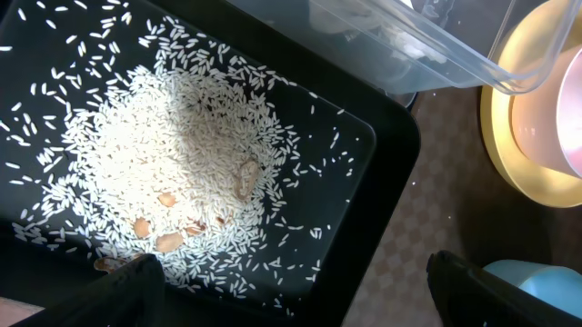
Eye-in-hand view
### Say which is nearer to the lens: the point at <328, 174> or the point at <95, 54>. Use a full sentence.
When the point at <328, 174> and the point at <95, 54> are compared by distance to the camera, the closer is the point at <95, 54>.

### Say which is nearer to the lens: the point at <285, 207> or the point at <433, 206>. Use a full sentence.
When the point at <285, 207> and the point at <433, 206> are compared by distance to the camera, the closer is the point at <285, 207>.

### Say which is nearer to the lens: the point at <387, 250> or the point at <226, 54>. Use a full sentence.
When the point at <387, 250> and the point at <226, 54> are compared by distance to the camera, the closer is the point at <226, 54>.

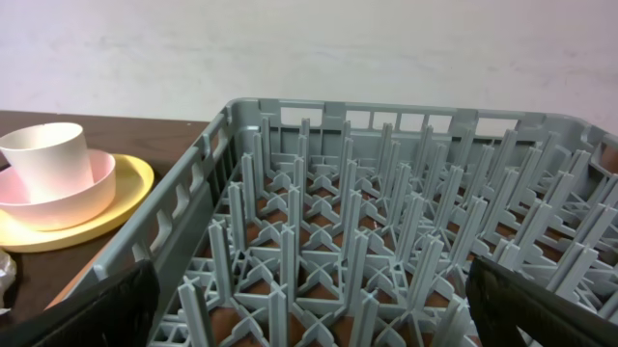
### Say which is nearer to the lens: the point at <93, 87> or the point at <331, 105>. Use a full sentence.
When the point at <93, 87> and the point at <331, 105> are compared by distance to the camera, the closer is the point at <331, 105>.

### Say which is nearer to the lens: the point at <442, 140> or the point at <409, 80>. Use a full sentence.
When the point at <442, 140> and the point at <409, 80> are compared by distance to the camera, the closer is the point at <442, 140>.

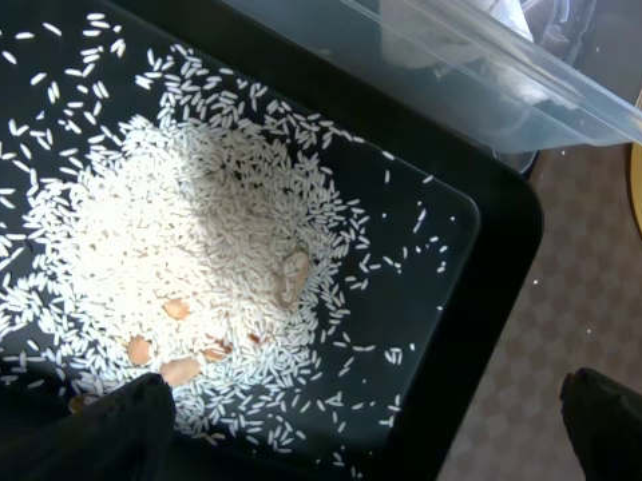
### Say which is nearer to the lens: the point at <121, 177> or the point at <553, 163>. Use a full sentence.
When the point at <121, 177> and the point at <553, 163> are compared by distance to the camera, the closer is the point at <121, 177>.

